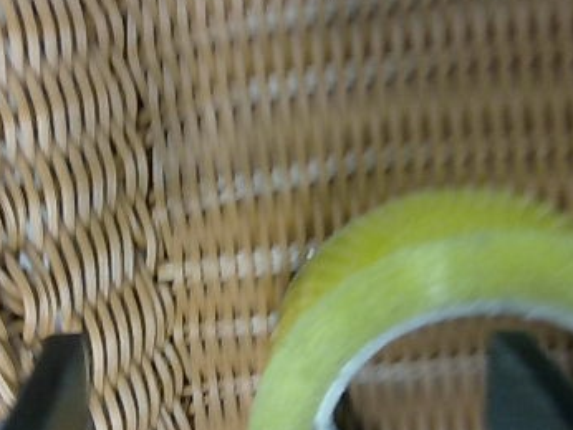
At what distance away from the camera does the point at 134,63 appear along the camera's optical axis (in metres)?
0.220

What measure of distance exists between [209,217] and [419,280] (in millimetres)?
79

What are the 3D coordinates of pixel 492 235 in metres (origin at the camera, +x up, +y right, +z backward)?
(-0.004, 0.044, -0.170)

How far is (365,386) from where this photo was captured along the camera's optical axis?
9.39 inches

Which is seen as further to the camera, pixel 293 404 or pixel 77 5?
pixel 77 5

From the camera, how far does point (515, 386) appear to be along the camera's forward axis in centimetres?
13.8

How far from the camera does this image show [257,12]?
21.4cm

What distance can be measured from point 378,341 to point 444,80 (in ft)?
0.260

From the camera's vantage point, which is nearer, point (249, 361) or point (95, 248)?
point (95, 248)

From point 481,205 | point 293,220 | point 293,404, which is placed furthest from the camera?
point 293,220

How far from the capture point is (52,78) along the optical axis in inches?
7.84

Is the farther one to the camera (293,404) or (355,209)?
(355,209)

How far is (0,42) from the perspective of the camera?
0.186m

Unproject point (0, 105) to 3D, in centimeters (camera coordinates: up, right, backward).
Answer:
(2.7, -7.0, -18.6)

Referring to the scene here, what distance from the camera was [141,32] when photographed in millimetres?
218

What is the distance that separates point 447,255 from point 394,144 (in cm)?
5.7

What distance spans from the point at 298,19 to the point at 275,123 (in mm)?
30

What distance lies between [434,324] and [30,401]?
0.140 meters

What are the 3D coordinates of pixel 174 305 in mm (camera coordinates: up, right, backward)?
(-27, -34, -237)

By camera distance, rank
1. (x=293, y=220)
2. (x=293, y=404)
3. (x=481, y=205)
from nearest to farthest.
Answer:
1. (x=293, y=404)
2. (x=481, y=205)
3. (x=293, y=220)

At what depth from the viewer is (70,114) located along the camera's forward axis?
20.4cm

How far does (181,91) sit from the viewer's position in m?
0.221

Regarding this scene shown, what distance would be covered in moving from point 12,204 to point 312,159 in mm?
84
